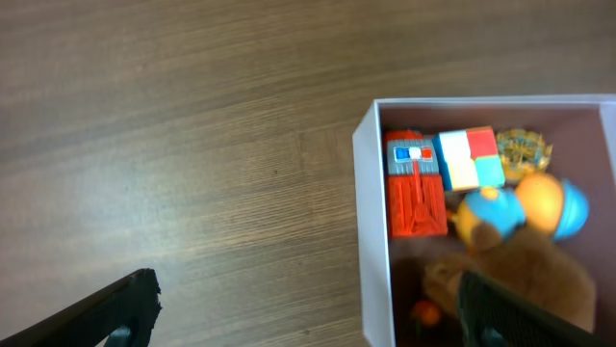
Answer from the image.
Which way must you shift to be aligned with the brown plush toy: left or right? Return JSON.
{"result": "right"}
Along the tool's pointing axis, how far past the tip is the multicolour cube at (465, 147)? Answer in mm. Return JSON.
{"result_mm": 180}
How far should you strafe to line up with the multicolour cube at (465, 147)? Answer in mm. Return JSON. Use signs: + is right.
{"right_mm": 135}
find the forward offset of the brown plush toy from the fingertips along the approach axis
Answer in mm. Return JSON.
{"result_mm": 111}
